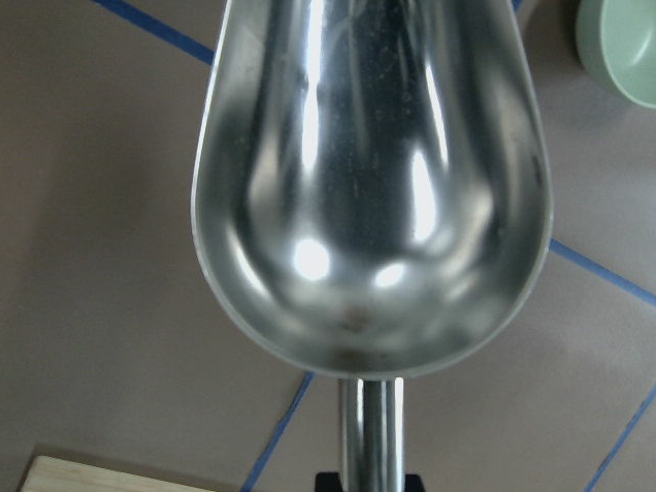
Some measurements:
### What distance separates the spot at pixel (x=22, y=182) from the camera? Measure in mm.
322

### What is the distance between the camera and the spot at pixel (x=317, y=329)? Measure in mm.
133

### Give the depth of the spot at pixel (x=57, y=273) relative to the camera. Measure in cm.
34.6

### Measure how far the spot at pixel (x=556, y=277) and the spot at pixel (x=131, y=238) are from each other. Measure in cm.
38.5

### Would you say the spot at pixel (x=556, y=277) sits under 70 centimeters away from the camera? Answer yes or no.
Yes

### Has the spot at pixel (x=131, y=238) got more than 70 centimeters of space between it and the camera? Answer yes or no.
No

